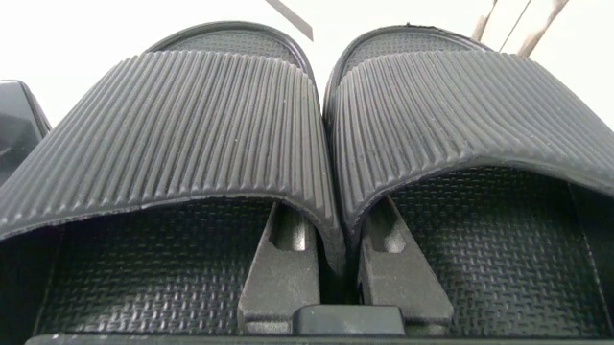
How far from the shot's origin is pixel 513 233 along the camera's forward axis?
0.12 m

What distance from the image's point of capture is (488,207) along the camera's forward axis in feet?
0.38

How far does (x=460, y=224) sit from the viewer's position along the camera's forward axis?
117 mm

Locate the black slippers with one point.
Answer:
(192, 125)
